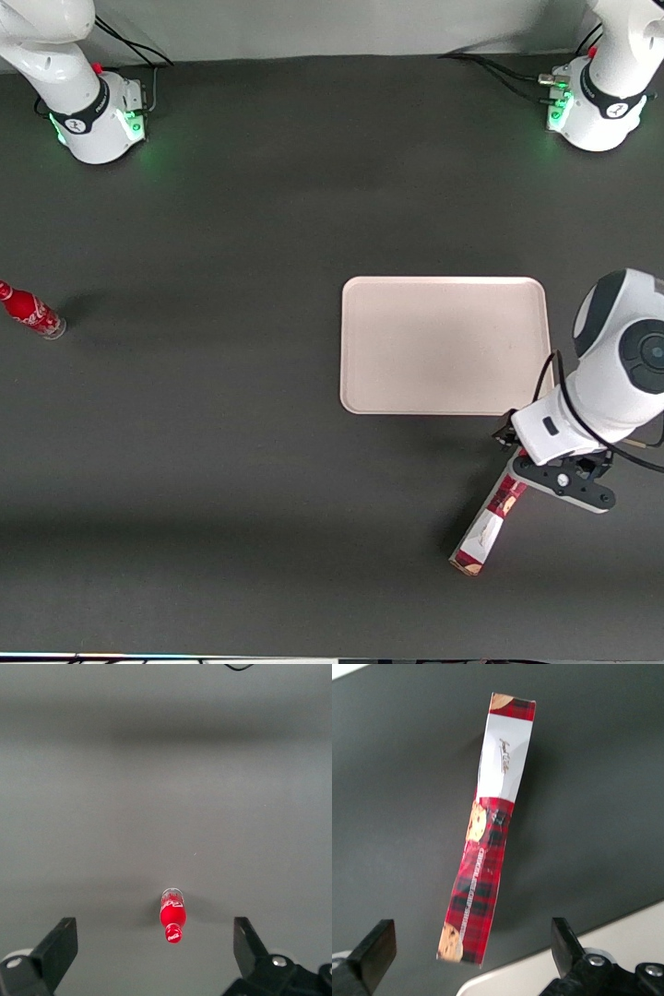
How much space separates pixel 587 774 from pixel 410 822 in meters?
0.213

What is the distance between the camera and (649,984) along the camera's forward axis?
0.089m

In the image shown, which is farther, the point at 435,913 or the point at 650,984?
the point at 435,913

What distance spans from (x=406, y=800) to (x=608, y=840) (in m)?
0.239

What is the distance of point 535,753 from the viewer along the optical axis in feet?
1.035

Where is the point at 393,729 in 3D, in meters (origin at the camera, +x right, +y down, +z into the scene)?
(-0.123, -0.118, 0.312)

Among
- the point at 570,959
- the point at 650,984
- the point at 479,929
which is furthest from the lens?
the point at 479,929

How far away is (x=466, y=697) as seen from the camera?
1.037 feet

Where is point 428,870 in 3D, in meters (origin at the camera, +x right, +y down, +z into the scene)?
(-0.079, 0.047, 0.306)

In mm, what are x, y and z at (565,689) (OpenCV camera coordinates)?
(80, -167, 320)

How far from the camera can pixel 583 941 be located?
0.307 metres

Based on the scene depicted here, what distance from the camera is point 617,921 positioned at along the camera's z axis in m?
0.309

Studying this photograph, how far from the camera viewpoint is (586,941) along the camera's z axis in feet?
1.008

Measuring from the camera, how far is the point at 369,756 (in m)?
0.310

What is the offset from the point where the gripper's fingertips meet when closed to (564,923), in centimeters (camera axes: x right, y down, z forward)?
(5.0, -0.7, -2.6)

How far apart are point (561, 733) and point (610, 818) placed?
0.376ft

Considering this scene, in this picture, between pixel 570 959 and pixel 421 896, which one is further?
pixel 421 896

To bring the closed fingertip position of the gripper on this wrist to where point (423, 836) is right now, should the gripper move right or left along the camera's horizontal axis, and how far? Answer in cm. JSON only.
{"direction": "left", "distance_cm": 6.9}

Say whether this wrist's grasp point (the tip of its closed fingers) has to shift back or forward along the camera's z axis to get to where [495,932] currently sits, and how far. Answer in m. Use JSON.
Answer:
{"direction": "forward", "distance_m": 0.144}

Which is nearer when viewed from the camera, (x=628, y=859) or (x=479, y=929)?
(x=479, y=929)

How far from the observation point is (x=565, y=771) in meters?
0.315

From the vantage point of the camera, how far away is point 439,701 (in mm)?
315

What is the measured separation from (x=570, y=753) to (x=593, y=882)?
15.2 centimetres

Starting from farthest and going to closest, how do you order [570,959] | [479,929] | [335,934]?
[335,934] → [479,929] → [570,959]

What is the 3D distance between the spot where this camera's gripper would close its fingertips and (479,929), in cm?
6.8

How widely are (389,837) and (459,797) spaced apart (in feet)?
0.308

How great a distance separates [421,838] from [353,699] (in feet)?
0.602
